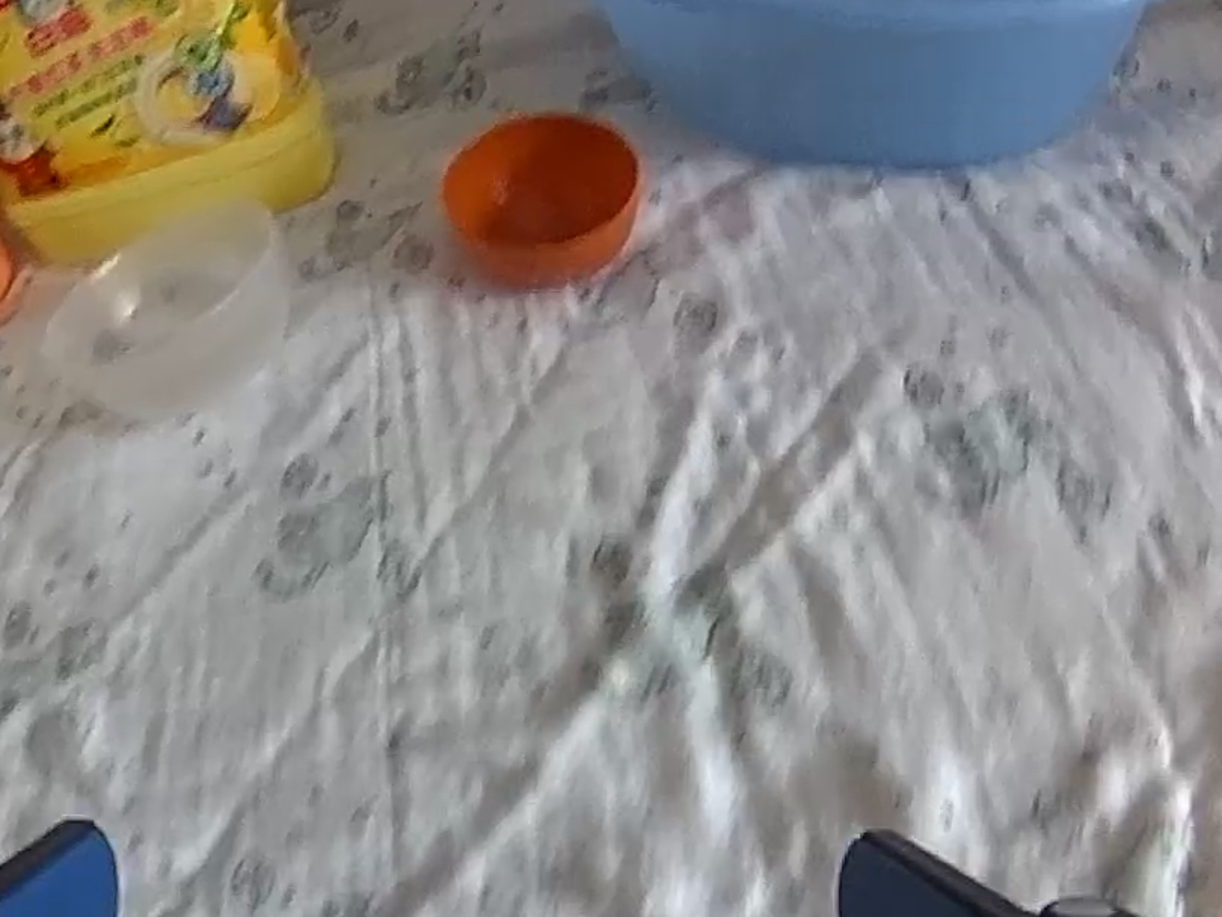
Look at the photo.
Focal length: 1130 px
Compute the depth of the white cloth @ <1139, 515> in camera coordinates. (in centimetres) Approx. 25.7 centimetres.
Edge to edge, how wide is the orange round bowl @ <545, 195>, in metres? Approx. 0.066 metres.
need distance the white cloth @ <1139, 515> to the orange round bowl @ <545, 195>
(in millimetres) Approx. 225 millimetres.
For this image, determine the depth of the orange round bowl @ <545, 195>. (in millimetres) Approx. 379 millimetres.
